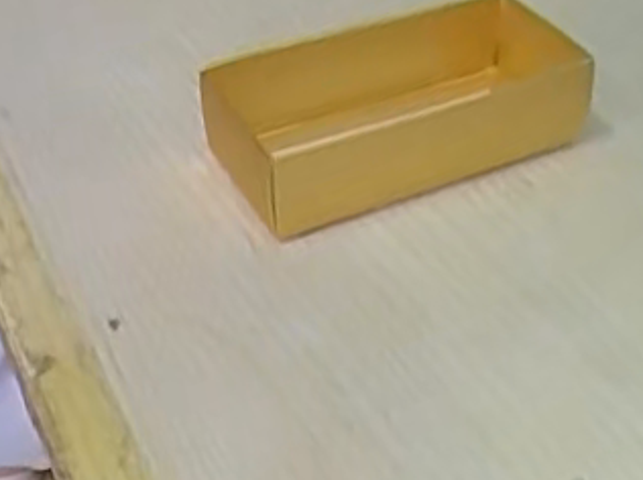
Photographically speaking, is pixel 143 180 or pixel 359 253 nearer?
pixel 359 253

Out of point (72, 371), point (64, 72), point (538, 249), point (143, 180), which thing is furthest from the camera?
point (64, 72)

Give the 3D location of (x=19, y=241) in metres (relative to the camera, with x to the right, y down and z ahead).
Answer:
(-0.091, 0.000, 0.346)

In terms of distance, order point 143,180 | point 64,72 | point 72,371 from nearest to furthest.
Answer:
point 72,371, point 143,180, point 64,72

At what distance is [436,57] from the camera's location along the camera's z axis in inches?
15.47

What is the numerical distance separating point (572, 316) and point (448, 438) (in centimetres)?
5.8

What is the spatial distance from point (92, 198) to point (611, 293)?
0.543 feet

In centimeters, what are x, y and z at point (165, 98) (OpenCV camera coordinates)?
(-5.5, -5.0, 40.6)

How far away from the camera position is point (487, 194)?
359mm

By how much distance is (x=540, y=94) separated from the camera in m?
0.359

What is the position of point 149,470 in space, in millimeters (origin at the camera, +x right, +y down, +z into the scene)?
(-42, 56, 277)

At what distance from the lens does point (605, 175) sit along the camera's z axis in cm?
36.3

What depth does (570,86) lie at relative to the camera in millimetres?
361

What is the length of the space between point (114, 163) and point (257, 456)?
5.58 inches

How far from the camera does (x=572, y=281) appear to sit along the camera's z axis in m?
0.324

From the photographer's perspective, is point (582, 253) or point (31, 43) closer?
point (582, 253)

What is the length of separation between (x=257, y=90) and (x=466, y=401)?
0.452 ft

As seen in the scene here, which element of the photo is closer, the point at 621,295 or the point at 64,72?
the point at 621,295

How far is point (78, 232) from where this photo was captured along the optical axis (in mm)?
350

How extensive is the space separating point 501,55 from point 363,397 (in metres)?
0.159

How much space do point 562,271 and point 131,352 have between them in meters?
0.125

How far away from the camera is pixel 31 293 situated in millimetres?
327

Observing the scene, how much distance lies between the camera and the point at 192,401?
11.54 inches
